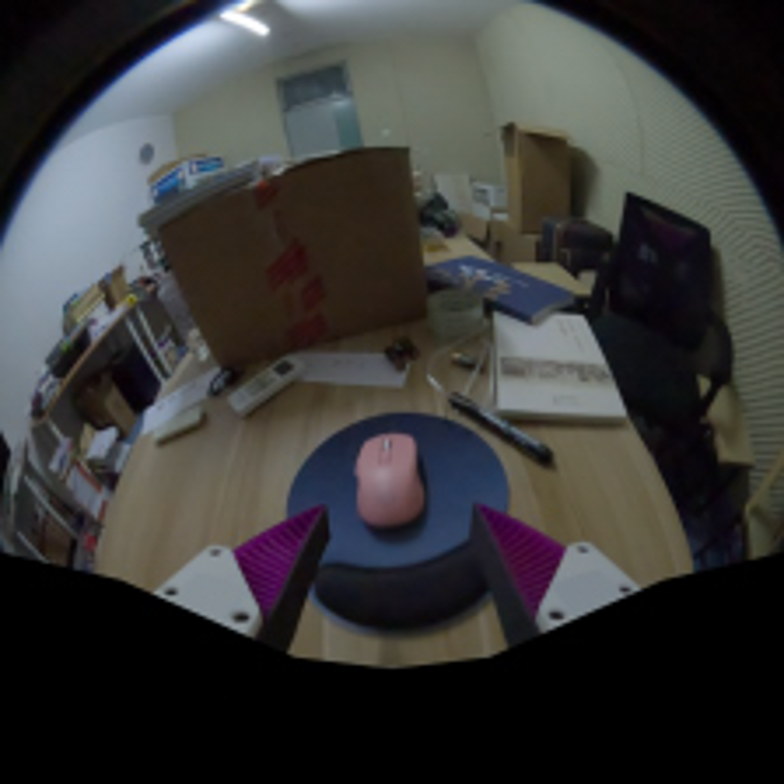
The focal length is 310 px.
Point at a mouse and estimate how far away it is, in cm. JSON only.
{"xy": [390, 495], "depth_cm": 25.9}
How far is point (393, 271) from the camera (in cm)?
47.7
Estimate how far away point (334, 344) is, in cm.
53.0
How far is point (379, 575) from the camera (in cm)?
23.2
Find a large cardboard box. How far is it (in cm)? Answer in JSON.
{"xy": [323, 250], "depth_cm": 42.7}
